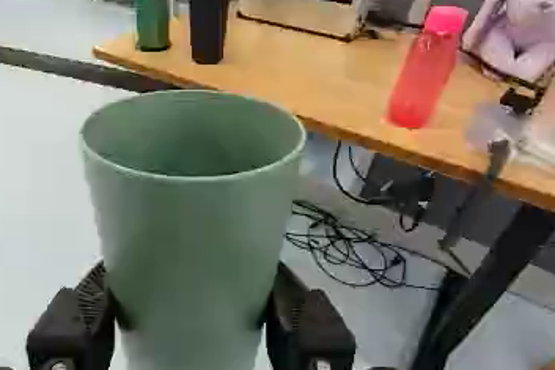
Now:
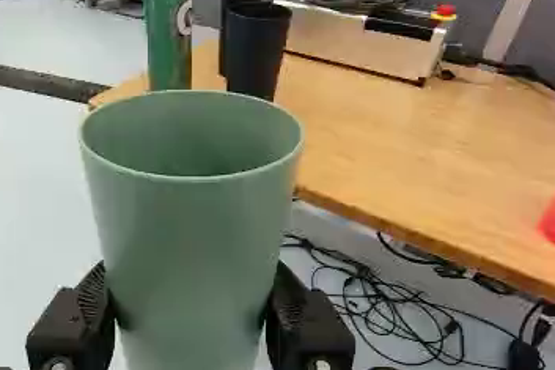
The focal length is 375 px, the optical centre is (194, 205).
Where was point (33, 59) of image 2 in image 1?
[52, 45]
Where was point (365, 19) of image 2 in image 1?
out of view
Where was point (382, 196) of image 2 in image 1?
[286, 100]
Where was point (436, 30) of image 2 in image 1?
out of view
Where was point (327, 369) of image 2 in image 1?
on the gripper
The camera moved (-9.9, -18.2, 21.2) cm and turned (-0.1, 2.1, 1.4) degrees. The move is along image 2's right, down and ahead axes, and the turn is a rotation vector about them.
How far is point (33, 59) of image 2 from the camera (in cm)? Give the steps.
Match in image 1: (52, 45)
Lens distortion: small
With the camera's turn undone = (52, 45) rotated by (0.1, -2.1, -1.4) degrees = (32, 46)
Parallax in y = 46 − 59 = -13 px
Pixels from centre = 46 − 205 = -159 px
Depth = (focal length × move down − pixels from centre × move ahead) / parallax = (375 × (-18.2) − (-159) × 21.2) / (-13) = (-6825 − (-3370.8)) / (-13) = -3454.2 / (-13) = 265.7 cm
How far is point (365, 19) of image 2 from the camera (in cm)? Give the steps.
Match in image 1: out of view, so can't triangulate
Depth by eye ≈ 71.2 cm
